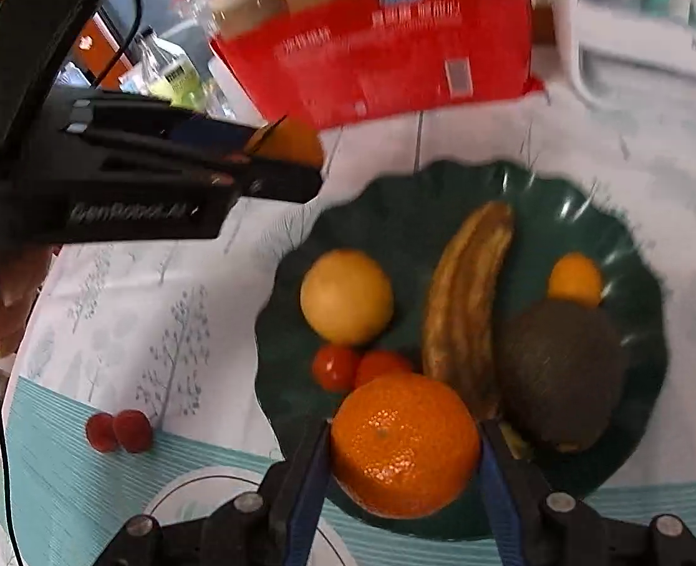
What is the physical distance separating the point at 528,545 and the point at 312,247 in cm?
23.0

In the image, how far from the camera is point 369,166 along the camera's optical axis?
33.1cm

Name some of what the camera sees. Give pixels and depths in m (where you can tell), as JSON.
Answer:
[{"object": "yellow round fruit", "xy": [347, 297], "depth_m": 0.200}, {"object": "dark green plate", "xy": [402, 213], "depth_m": 0.265}, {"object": "browned banana", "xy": [468, 300], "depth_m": 0.181}, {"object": "white appliance", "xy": [683, 13]}, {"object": "small orange fruit", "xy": [574, 279], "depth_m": 0.175}, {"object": "avocado", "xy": [561, 375], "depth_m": 0.133}]

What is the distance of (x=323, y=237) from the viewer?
0.875 feet

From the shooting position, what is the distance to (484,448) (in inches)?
3.81

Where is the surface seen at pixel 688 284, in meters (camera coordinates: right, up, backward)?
(0.216, 0.007, -0.173)

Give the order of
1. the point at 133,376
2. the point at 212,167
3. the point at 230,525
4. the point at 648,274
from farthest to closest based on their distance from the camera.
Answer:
the point at 133,376 → the point at 648,274 → the point at 212,167 → the point at 230,525

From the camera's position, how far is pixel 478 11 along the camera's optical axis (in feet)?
0.799

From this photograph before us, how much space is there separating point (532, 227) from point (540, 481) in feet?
0.614

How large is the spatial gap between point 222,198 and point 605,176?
0.906 feet

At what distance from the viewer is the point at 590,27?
21.4cm

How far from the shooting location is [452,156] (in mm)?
304

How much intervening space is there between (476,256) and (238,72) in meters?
0.294

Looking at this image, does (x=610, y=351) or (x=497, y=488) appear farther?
(x=610, y=351)

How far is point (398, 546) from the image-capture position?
16.2 cm

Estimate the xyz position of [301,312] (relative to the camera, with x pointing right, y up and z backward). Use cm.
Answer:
(-3.0, -1.9, -24.3)

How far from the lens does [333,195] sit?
0.324 metres

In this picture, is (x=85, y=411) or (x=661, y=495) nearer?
(x=661, y=495)
